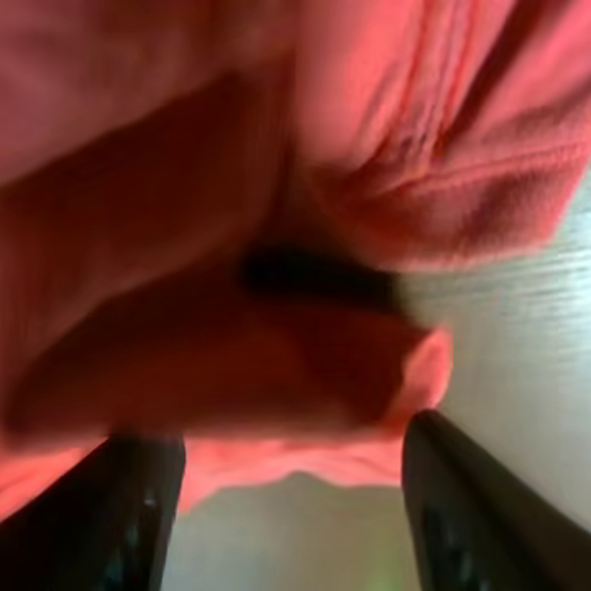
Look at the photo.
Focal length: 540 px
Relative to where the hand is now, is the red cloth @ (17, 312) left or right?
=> left
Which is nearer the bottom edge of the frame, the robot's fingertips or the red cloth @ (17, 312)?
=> the robot's fingertips
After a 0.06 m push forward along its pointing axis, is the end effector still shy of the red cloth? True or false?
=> false
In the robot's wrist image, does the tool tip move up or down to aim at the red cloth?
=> up
